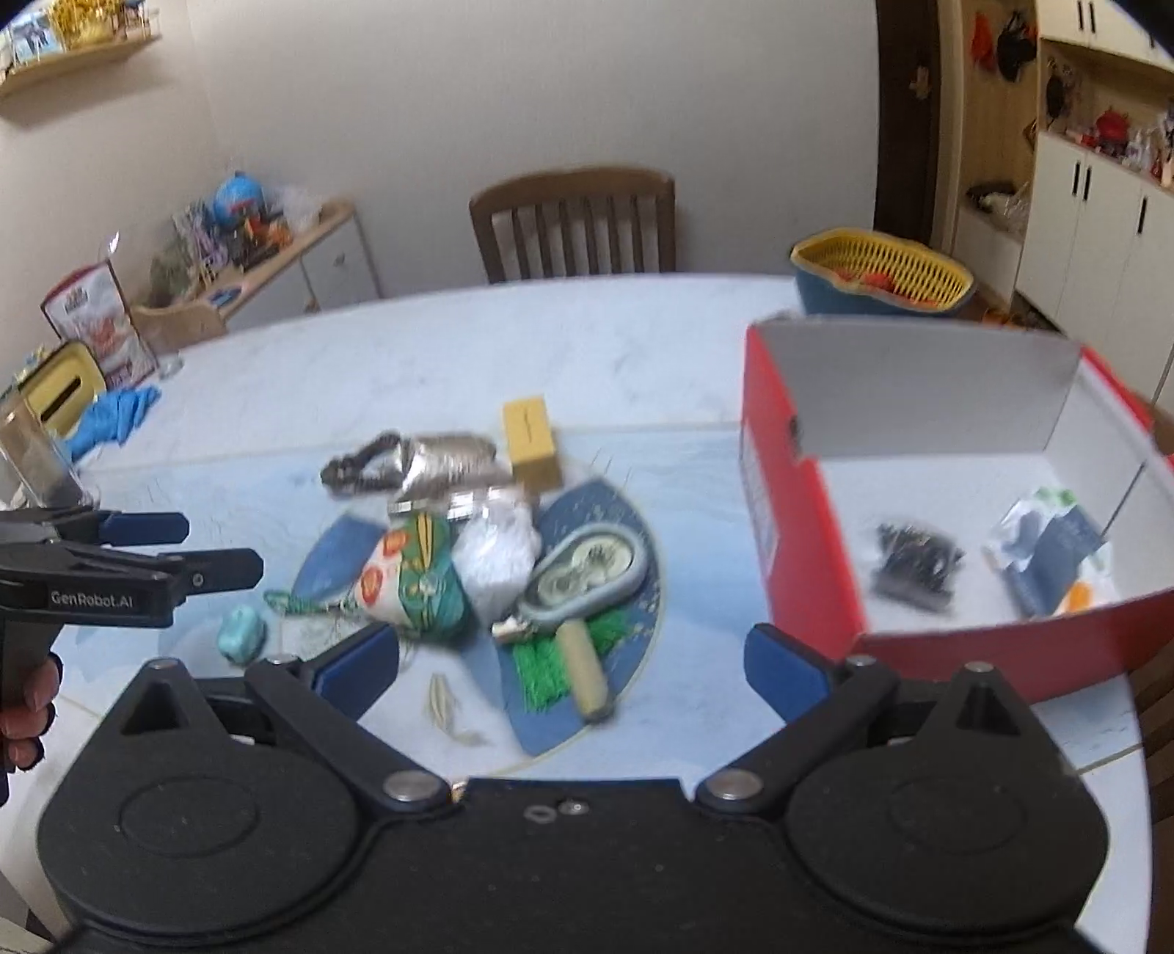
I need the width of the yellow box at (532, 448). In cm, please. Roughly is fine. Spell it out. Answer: three centimetres
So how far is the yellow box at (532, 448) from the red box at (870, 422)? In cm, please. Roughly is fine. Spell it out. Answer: twenty-three centimetres
